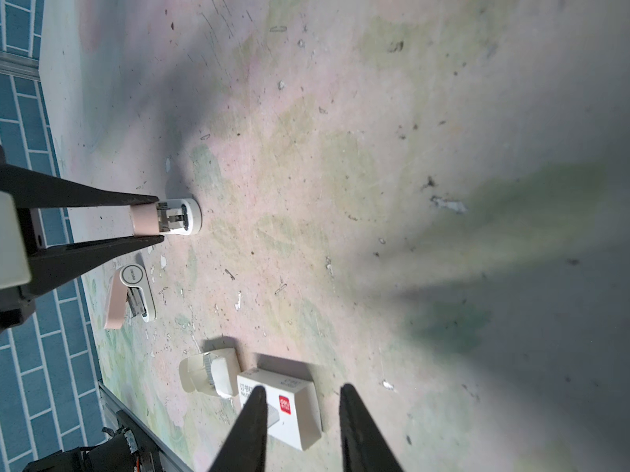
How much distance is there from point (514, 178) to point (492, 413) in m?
0.076

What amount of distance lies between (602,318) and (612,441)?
0.034 meters

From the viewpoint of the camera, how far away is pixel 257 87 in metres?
0.151

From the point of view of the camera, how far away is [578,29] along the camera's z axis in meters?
0.075

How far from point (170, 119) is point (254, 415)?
0.228 m

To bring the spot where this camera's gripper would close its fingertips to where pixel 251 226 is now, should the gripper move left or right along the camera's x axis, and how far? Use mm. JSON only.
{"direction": "left", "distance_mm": 34}

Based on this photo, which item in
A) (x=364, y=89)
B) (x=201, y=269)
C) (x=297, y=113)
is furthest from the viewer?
(x=201, y=269)

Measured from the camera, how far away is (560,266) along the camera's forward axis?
0.082m

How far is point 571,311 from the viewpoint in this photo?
0.266 feet

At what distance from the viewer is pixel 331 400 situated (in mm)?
142

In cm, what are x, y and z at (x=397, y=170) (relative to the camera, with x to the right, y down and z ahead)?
(3.2, -2.4, 10.7)

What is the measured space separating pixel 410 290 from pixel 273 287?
0.274ft

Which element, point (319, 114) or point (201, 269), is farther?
point (201, 269)

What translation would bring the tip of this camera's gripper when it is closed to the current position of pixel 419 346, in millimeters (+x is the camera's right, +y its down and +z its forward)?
(49, -12, 17)

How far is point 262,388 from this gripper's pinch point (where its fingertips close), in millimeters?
18

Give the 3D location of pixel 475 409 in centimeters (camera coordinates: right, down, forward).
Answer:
(5.9, 6.0, 9.9)

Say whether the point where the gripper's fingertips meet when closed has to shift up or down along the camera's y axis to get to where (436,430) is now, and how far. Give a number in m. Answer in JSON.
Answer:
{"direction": "down", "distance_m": 0.020}

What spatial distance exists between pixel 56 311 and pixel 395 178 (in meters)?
0.824

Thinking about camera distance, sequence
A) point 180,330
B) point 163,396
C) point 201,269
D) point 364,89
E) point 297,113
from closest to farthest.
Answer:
point 364,89, point 297,113, point 201,269, point 180,330, point 163,396

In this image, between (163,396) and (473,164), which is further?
(163,396)

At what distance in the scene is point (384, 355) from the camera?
0.392 feet

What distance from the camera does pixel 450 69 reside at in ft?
0.307

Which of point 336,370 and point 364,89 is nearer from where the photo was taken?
point 364,89

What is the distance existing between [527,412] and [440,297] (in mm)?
42

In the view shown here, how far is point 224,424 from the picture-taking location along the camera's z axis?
0.224 m

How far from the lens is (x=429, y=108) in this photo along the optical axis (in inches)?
3.87

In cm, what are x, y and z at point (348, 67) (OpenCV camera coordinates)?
(1.4, -6.6, 11.6)
